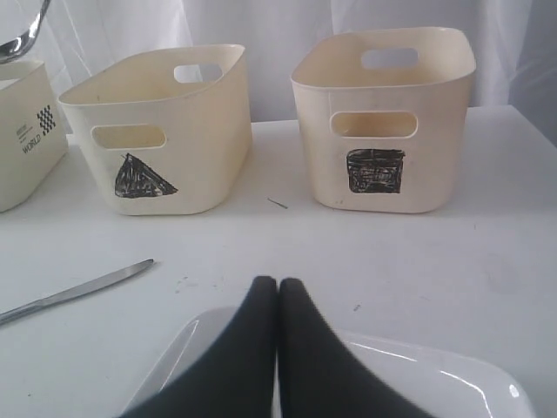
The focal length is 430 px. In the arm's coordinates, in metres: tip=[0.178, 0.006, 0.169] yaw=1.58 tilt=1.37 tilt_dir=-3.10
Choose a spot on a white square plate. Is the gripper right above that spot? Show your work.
White square plate: pixel (418, 375)
Where the gripper would land: below the image
Gap right in the image ≈ 0.076 m
Gap up in the image ≈ 0.116 m
Image right, in the arm's axes = (cos(yaw), sin(yaw)) = (cos(1.58), sin(1.58)) = (-0.009, 1.000)
Image up, in the arm's axes = (-sin(yaw), cos(yaw)) = (-1.000, -0.009)
Move = gap right × image right + gap up × image up = 0.076 × (-0.009, 1.000) + 0.116 × (-1.000, -0.009) = (-0.117, 0.075) m
New position = tip + move = (0.178, 0.006) + (-0.117, 0.075) = (0.061, 0.081) m
Distance to move = √((-0.117)² + 0.075²) = 0.139 m
Lined up (within 0.02 m)? 0.139 ≥ 0.02, so no
